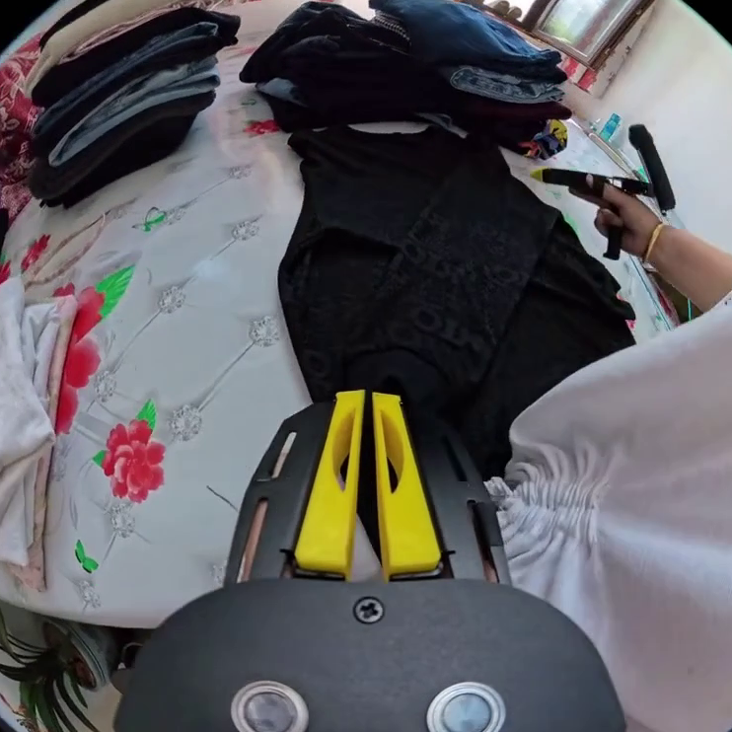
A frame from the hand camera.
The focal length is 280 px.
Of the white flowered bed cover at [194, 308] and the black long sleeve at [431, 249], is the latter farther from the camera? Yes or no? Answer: Yes
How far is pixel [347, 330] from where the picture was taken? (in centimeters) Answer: Around 29 centimeters
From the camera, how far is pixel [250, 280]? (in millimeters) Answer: Around 291 millimeters
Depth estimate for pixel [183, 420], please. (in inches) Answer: Around 9 inches
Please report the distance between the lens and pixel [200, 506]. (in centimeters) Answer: Around 21 centimeters
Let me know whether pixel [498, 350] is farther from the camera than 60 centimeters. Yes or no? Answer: No
